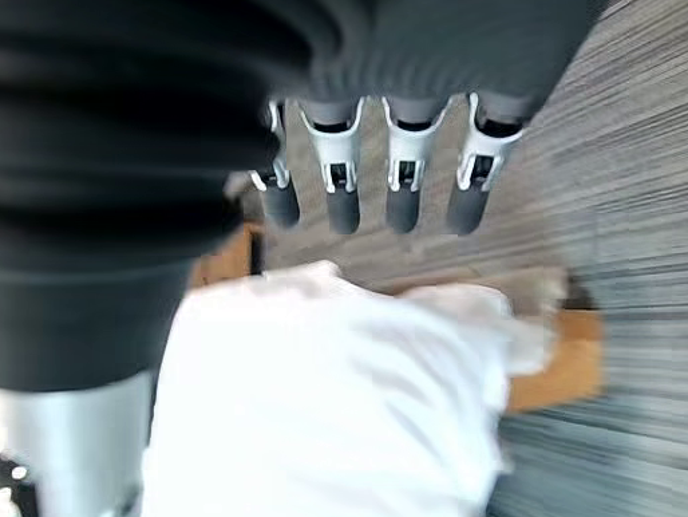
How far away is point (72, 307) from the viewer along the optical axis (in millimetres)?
67

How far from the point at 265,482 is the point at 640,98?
27.44 inches

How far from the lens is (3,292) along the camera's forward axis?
0.207 ft

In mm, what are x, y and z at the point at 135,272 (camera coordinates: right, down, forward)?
(-33, 2, 69)

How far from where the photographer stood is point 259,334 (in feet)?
1.224

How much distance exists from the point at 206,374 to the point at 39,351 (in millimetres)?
328

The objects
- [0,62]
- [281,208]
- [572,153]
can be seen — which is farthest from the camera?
[572,153]

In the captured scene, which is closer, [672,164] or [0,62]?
[0,62]

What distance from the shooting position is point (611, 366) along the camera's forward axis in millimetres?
603

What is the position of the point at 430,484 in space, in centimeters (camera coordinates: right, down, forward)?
(7.9, 20.7, 37.0)

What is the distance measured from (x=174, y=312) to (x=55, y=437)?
0.031m

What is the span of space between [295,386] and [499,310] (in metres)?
0.243

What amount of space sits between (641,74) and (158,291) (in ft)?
2.485

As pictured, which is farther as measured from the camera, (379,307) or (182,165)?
(379,307)

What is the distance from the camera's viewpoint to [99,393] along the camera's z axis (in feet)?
0.260

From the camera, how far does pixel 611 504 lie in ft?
1.905

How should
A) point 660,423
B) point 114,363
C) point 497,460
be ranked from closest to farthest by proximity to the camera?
point 114,363, point 497,460, point 660,423

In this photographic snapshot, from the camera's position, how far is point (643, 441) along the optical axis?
1.834ft

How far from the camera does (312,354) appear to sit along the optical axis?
1.172ft

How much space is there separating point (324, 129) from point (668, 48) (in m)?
0.685

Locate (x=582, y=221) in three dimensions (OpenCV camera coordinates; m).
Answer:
(0.374, -0.056, 0.665)

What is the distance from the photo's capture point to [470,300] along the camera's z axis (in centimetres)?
44.2
